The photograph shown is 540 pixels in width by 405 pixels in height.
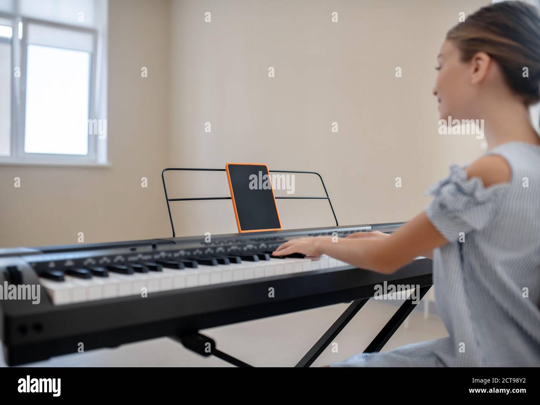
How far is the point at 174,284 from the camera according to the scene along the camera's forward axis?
888 millimetres

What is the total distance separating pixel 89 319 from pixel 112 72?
4876 millimetres

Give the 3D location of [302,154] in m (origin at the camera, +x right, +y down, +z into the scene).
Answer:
(0.27, -0.40, 3.91)

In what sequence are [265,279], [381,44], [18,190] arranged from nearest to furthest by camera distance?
[265,279]
[381,44]
[18,190]

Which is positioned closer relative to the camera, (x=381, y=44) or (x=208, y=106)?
(x=381, y=44)

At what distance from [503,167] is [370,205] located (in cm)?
273

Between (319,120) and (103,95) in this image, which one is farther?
(103,95)

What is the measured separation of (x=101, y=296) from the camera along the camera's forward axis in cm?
80

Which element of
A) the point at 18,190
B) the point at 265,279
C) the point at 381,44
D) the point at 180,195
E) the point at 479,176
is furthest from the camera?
the point at 180,195

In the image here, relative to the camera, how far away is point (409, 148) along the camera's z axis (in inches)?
129

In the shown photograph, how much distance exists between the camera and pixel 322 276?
1.07m

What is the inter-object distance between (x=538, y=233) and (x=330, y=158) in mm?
2965

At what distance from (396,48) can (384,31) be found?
16cm

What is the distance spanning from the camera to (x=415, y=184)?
324 cm

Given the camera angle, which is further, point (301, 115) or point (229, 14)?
point (229, 14)

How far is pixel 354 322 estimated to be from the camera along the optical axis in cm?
310

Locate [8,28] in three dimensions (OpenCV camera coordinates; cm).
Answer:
(-257, -171, 461)

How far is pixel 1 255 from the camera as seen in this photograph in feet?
3.42

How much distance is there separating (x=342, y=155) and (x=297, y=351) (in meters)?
1.66

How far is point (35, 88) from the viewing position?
480 cm

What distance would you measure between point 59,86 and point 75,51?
0.43 m

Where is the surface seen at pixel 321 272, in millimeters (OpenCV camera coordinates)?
(119, 161, 1082)

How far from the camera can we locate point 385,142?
3.38 meters
